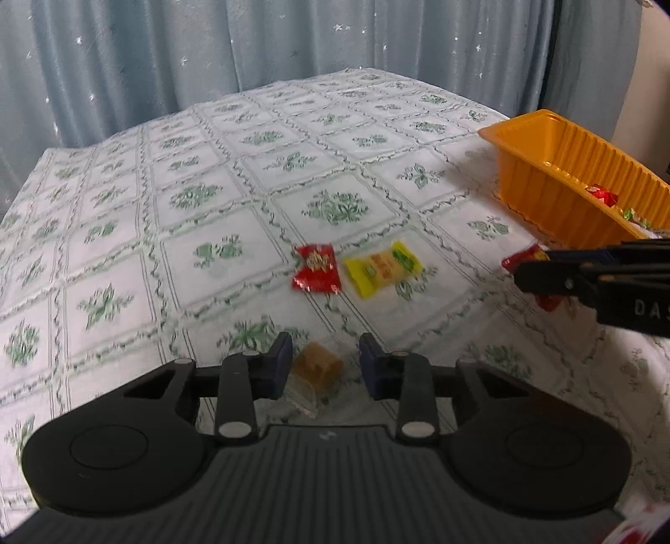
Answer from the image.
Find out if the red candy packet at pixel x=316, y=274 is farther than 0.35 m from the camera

no

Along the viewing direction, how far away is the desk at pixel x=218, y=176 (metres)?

Somewhere near 0.302 m.

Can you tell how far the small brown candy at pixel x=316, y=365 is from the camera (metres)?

Its depth is about 0.151 m.

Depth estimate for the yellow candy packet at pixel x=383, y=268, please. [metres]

0.201 m from the camera.

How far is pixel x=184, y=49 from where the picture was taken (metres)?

Looks like 0.444 m.

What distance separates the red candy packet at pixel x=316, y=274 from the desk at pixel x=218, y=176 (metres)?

Estimated: 0.176 m.

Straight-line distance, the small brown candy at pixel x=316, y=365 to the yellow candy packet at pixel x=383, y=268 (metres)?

Around 0.081 m.

